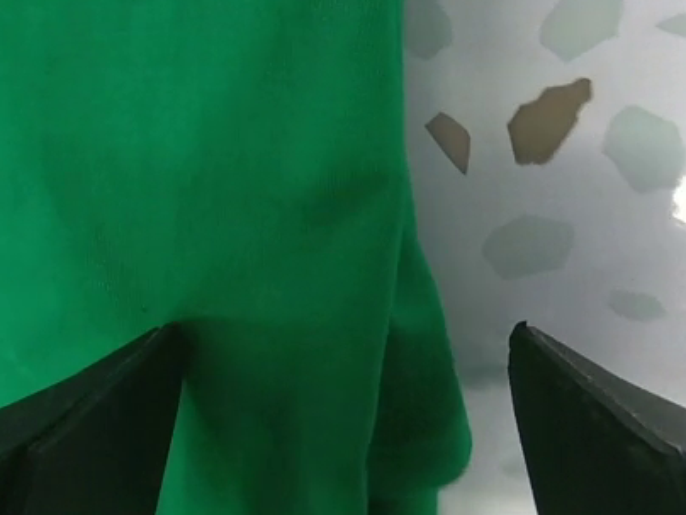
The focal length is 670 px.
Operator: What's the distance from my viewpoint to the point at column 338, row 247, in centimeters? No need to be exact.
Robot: From where the picture was taken, the point at column 338, row 247 is about 12 cm away.
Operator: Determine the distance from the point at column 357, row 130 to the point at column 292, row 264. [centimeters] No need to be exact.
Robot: Measured in 3D, the distance from the point at column 357, row 130 to the point at column 292, row 264 is 3 cm.
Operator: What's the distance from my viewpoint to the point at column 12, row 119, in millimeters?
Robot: From the lens, the point at column 12, row 119 is about 143 mm away.
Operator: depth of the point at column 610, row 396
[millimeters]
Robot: From where the picture was taken, the point at column 610, row 396 is about 100 mm away.
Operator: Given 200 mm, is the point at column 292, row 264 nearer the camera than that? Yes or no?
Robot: Yes
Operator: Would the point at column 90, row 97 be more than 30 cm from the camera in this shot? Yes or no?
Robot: No
